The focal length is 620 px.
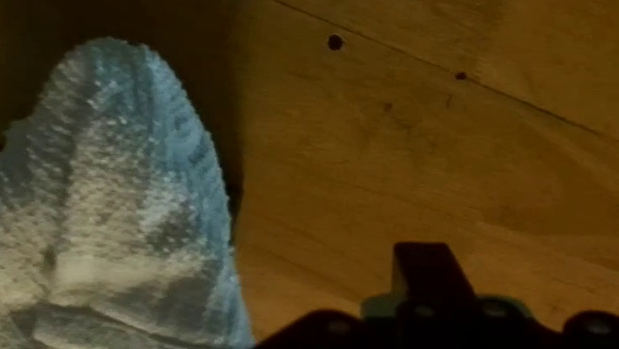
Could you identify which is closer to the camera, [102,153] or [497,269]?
[102,153]

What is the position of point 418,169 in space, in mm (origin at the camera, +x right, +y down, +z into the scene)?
(66, -3, 375)

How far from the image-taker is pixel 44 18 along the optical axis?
350 millimetres

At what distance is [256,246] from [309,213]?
3.8 cm

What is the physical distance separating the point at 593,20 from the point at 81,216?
1.027ft

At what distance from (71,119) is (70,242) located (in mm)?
40

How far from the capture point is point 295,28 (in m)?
0.359

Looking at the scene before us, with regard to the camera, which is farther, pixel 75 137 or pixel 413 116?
pixel 413 116

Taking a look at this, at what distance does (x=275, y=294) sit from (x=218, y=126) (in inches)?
4.31

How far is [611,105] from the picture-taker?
0.377 meters

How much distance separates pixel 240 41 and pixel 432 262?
238mm

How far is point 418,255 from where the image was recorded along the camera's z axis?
156 millimetres

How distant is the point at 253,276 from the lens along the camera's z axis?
0.379 m

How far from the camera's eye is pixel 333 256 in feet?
1.247

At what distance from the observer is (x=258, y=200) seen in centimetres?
37.2

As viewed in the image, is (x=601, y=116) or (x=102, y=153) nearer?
(x=102, y=153)

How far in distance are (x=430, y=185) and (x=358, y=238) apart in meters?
0.055

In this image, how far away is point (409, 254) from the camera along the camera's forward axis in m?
0.158

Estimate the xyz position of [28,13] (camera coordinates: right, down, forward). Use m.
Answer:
(-0.157, -0.089, 0.349)

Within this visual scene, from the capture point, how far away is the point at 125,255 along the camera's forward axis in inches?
7.83

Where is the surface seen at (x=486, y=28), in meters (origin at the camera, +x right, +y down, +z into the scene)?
(0.104, -0.085, 0.365)
